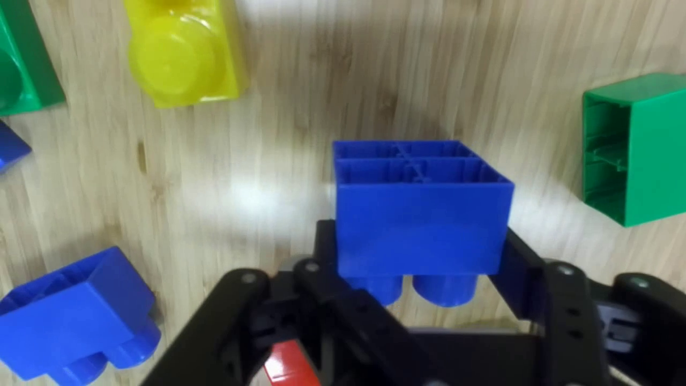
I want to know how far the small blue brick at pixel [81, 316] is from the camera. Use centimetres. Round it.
Approximately 19cm.
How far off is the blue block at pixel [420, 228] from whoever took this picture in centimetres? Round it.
Roughly 14cm.
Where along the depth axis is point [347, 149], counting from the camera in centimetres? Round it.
Its depth is about 16cm.
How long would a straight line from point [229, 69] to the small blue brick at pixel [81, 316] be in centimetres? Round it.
~14cm
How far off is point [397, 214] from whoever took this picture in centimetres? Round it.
14cm or so.
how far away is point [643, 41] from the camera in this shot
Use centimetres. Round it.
I'd estimate 19cm.
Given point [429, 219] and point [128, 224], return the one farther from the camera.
Probably point [128, 224].
